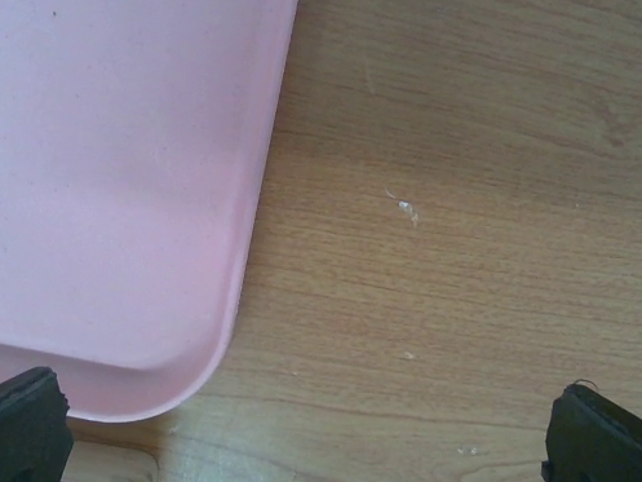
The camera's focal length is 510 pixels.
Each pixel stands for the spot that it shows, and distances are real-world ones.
Q: What's the straight distance from the spot at pixel 580,133 over to the spot at pixel 129,438?
A: About 17.1 centimetres.
Q: Is the spot at pixel 575,53 more than 7 centimetres from where the picture was taken?
A: Yep.
Q: Please tell me the depth of the spot at pixel 415,326 as seen from the camera.
A: About 16.2 centimetres.
Q: Give the depth of the spot at pixel 151,467 relative to the camera.
A: About 15.8 centimetres.
Q: Work out how far the spot at pixel 385,472 is from the spot at pixel 415,326.
A: About 5.0 centimetres.
Q: What's the as-the-crow-flies distance from the spot at pixel 151,467 to the spot at pixel 509,109?
A: About 15.7 centimetres.
Q: Where along the depth axis is the spot at pixel 129,438, counting from the camera?
A: About 16.0 centimetres.
